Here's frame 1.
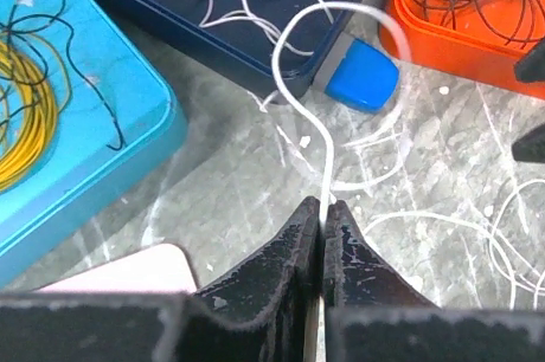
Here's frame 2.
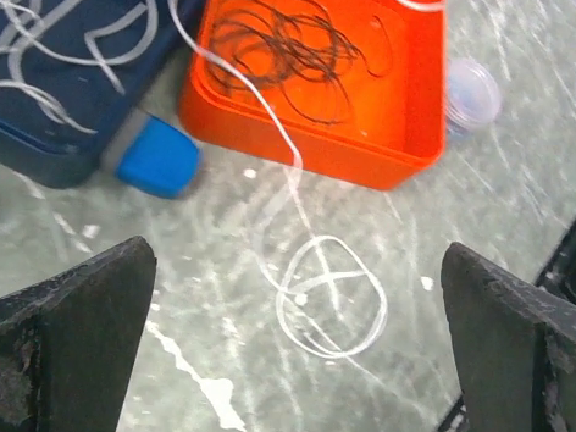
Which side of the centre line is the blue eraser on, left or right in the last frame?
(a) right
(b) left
b
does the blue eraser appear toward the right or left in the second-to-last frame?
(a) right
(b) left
a
